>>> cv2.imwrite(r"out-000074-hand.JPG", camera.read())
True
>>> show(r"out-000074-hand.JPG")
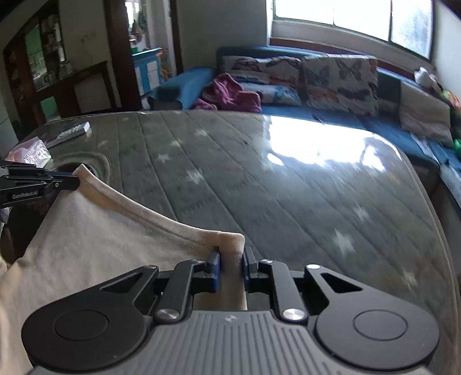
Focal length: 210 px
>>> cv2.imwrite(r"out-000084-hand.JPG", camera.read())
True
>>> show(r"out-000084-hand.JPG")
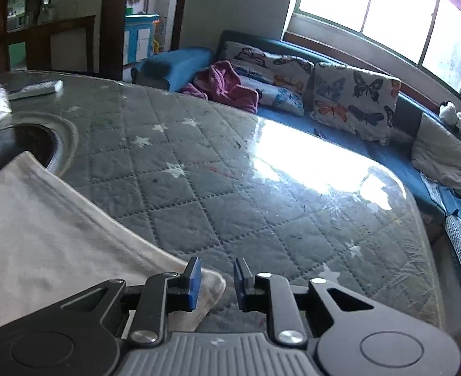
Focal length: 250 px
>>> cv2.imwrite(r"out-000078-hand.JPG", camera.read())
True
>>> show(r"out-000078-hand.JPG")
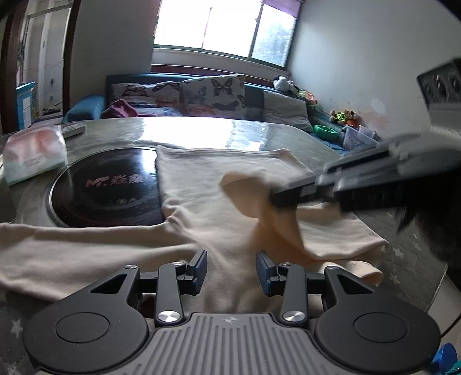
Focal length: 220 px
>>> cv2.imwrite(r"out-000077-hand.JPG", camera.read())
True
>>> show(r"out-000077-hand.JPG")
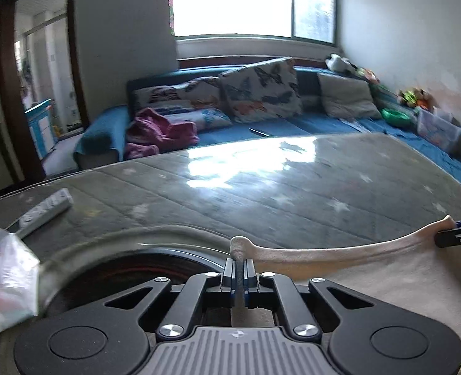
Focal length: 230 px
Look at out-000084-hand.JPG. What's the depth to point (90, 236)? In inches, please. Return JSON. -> {"value_in": 6.9}
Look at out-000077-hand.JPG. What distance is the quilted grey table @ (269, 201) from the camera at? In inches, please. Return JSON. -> {"value_in": 10.7}
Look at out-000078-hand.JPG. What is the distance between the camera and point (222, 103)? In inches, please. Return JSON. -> {"value_in": 70.3}
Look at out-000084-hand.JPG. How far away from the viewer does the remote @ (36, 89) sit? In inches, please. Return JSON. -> {"value_in": 14.6}
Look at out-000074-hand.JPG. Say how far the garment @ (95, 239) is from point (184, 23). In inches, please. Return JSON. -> {"value_in": 77.8}
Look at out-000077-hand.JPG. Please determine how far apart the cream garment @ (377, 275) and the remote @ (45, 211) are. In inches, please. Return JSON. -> {"value_in": 16.0}
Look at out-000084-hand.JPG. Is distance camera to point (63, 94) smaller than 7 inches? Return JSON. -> {"value": false}
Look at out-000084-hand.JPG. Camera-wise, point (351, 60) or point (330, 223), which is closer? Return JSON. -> {"value": "point (330, 223)"}
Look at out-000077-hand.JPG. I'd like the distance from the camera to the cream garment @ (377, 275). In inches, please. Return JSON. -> {"value_in": 6.4}
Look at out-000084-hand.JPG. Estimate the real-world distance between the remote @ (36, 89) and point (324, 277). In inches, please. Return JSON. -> {"value_in": 23.3}
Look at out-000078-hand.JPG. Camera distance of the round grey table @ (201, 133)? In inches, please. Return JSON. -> {"value_in": 19.2}
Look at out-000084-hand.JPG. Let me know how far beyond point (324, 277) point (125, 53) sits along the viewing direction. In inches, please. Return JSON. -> {"value_in": 88.7}
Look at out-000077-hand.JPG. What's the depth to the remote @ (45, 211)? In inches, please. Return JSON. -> {"value_in": 9.7}
